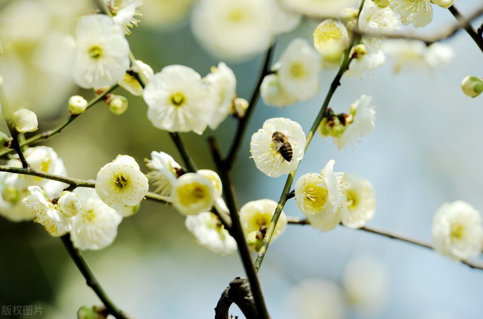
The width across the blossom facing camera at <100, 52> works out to 2.0 cm.
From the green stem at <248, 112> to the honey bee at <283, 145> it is 4.6 cm.
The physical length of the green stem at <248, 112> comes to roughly 4.3 cm.
